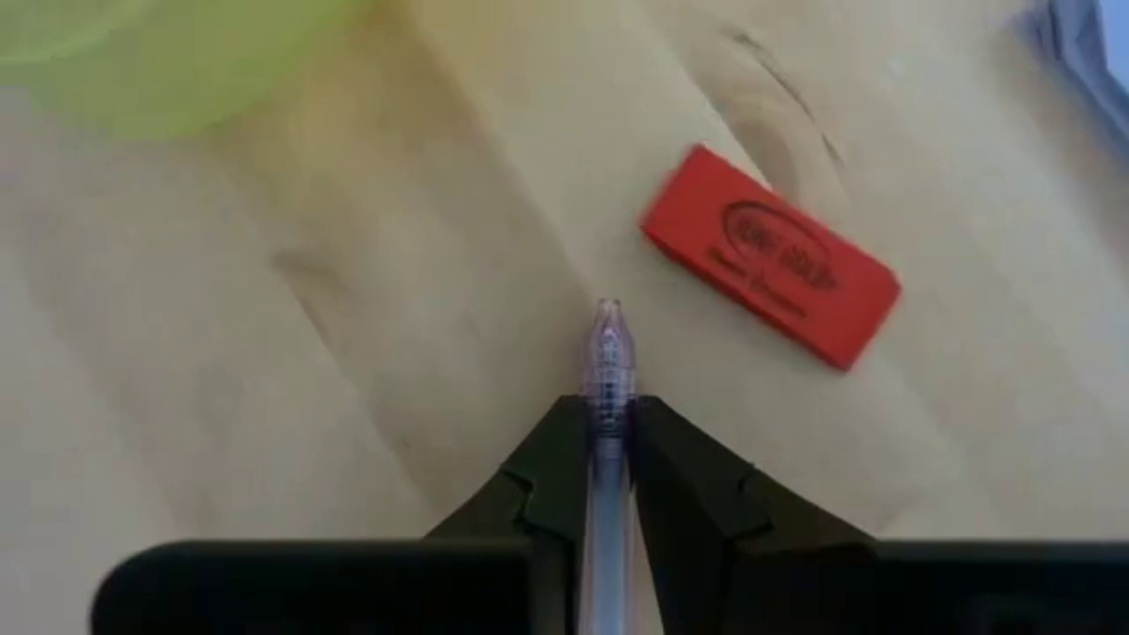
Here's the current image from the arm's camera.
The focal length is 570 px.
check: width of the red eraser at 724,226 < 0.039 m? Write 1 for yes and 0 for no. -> 1
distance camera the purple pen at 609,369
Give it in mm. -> 105 mm
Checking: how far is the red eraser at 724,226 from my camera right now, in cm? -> 10.7 cm
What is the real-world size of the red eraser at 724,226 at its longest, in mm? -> 48 mm
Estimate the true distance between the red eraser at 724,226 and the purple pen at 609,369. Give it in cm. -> 3.4 cm
